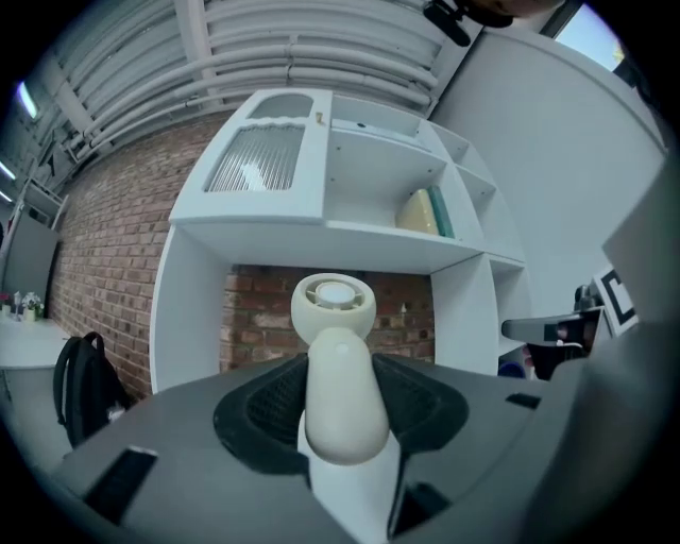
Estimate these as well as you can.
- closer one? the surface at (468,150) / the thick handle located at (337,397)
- the thick handle located at (337,397)
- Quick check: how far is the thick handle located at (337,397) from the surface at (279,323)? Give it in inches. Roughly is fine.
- 20in
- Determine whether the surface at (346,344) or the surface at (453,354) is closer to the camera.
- the surface at (346,344)
